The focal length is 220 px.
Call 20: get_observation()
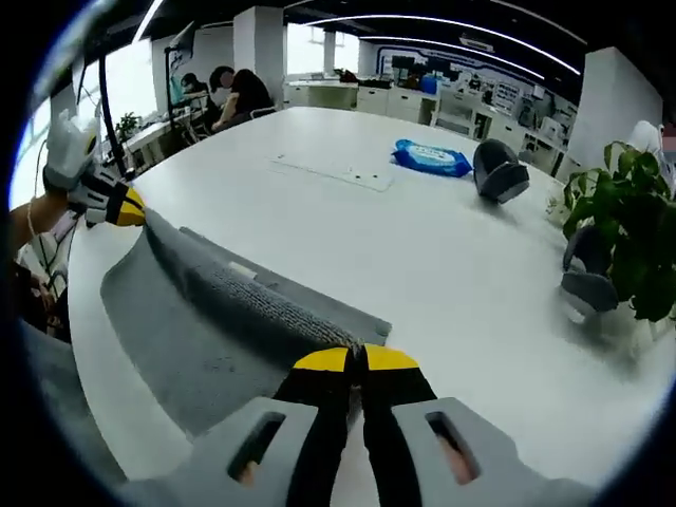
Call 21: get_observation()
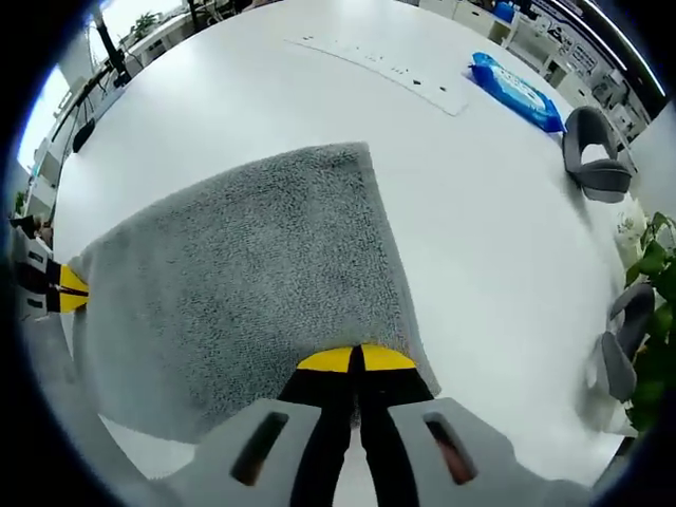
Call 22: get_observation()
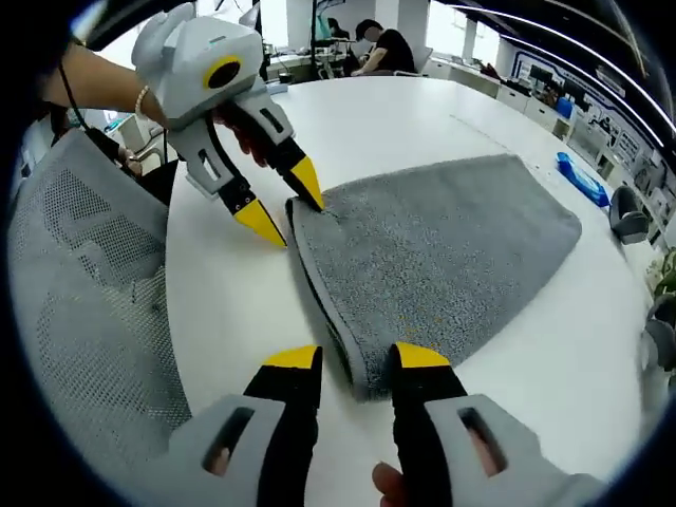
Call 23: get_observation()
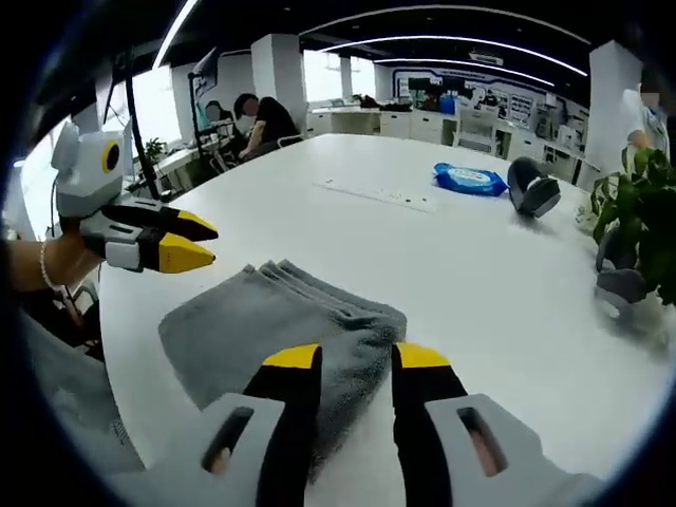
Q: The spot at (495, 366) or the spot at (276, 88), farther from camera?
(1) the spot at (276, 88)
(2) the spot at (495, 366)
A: (1)
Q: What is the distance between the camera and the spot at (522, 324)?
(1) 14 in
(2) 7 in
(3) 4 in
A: (2)
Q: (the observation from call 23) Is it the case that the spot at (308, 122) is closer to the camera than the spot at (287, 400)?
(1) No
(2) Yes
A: (1)
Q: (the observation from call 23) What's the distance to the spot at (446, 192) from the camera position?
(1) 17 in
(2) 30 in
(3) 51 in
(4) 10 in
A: (1)
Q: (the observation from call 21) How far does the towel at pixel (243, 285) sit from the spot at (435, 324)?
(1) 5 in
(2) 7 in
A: (1)
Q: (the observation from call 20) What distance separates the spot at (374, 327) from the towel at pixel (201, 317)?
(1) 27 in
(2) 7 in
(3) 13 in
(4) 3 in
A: (2)
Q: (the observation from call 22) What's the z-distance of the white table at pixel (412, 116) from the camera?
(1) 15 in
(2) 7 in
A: (1)
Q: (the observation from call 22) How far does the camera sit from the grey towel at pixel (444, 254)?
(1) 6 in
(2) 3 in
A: (1)
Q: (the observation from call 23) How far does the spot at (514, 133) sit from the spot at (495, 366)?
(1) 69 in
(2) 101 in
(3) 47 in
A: (2)
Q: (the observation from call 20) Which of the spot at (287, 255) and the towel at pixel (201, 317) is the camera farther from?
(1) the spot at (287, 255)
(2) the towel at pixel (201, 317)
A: (1)
